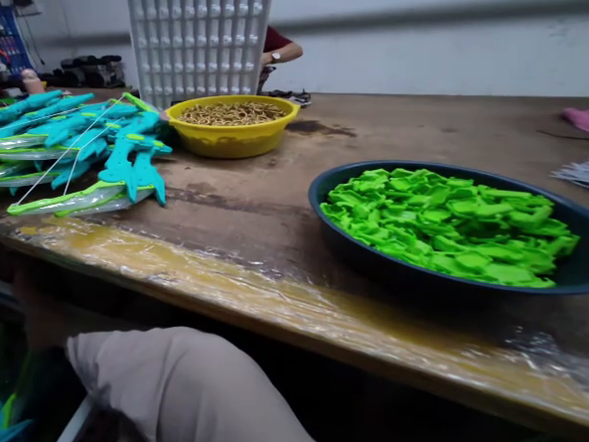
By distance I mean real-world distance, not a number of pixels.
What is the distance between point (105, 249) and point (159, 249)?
0.278 ft

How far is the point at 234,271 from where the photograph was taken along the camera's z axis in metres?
0.441

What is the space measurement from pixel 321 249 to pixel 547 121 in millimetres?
924

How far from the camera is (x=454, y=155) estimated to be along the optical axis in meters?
0.845

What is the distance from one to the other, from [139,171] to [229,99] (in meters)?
0.455

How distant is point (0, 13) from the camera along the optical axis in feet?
2.999

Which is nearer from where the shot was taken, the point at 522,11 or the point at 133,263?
the point at 133,263

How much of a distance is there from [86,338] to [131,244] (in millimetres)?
207

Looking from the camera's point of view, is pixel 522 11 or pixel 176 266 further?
pixel 522 11

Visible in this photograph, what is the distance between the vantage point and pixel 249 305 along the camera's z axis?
40.2 centimetres

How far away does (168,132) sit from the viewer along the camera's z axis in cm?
68.8

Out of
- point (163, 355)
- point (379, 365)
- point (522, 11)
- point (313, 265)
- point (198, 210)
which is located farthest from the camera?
point (522, 11)

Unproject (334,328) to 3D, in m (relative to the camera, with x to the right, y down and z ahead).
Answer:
(0.033, 0.150, 0.407)

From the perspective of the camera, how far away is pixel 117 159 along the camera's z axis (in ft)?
1.658

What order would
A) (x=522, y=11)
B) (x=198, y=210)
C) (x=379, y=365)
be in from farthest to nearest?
1. (x=522, y=11)
2. (x=198, y=210)
3. (x=379, y=365)

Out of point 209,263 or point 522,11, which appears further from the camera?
point 522,11

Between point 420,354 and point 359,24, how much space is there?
2.203 meters

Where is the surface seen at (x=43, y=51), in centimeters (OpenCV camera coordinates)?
(-209.5, -198.3, 190.1)

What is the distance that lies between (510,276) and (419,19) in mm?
2157

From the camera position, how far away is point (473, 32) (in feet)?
6.700

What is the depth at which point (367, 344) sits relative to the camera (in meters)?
0.405

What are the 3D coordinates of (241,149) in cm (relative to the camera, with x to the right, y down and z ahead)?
(-10.7, -20.6, 68.4)

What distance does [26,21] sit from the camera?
1.646 meters
